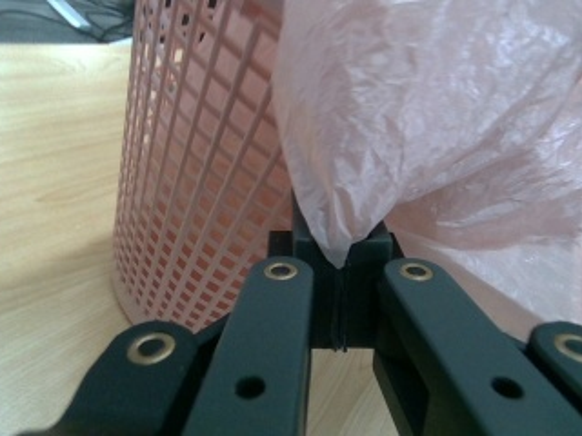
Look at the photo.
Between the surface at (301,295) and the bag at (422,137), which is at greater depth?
The bag at (422,137) is farther.
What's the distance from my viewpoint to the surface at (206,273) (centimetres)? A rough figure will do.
About 20 centimetres.
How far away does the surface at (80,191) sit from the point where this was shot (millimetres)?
Close to 342 millimetres.
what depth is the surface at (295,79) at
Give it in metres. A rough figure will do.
About 0.10 metres from the camera.
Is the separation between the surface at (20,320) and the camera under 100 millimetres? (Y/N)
N
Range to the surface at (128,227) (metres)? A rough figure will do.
0.24 metres from the camera.
